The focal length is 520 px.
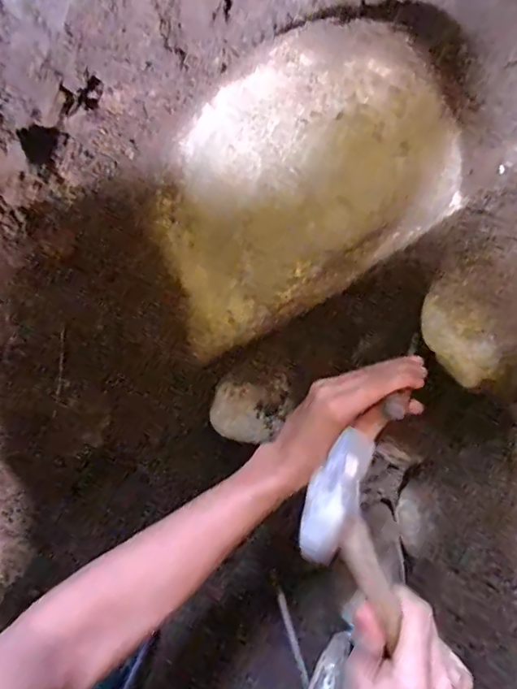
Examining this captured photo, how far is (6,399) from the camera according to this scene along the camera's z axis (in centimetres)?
54.0

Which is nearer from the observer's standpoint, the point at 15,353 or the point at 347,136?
the point at 347,136

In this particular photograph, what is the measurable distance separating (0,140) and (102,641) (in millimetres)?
422

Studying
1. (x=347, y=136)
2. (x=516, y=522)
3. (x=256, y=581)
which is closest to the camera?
(x=347, y=136)

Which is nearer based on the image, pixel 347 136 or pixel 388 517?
pixel 347 136

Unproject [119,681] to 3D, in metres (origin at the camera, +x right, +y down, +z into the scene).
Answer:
(-0.144, 0.350, 0.539)

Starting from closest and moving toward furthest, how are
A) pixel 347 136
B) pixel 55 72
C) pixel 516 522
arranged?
pixel 347 136, pixel 55 72, pixel 516 522

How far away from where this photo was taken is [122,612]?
376 mm

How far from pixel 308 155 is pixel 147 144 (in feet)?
0.691

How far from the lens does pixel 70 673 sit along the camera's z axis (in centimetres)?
34.3

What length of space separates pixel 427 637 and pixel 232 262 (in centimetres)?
33.3

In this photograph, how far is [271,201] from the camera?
446 millimetres

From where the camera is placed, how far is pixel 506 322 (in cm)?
46.2

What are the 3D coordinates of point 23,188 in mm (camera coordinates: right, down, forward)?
(-236, -156, 519)

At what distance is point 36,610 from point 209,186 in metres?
0.370

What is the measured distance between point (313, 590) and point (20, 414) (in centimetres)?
37.7

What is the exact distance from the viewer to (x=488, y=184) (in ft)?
1.621

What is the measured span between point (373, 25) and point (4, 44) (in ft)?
0.971

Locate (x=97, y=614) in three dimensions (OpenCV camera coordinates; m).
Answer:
(-0.114, 0.191, 0.366)

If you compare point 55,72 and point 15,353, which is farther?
point 15,353

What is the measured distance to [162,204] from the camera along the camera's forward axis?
535mm

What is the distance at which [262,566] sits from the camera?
0.603 meters

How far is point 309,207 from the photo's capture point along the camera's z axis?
0.425 meters
